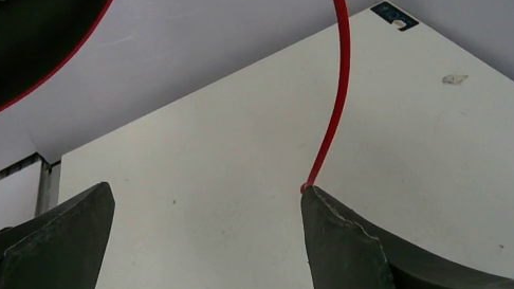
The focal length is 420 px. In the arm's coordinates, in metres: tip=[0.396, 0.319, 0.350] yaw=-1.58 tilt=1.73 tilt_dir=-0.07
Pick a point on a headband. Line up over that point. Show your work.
Headband: pixel (22, 69)
Going straight down, the gripper lands: below the image
Error right in the image ≈ -0.061 m
Error up in the image ≈ 0.043 m
Image right, in the arm's axes = (cos(yaw), sin(yaw)) = (cos(-1.58), sin(-1.58)) = (-0.009, -1.000)
Image up, in the arm's axes = (-sin(yaw), cos(yaw)) = (1.000, -0.009)
Move = error right × image right + error up × image up = -0.061 × (-0.009, -1.000) + 0.043 × (1.000, -0.009) = (0.044, 0.061) m
New position = tip + move = (0.396, 0.319) + (0.044, 0.061) = (0.440, 0.380) m
Length of the move = √(0.044² + 0.061²) = 0.075 m
Already lined up (within 0.02 m)? 0.075 ≥ 0.02, so no
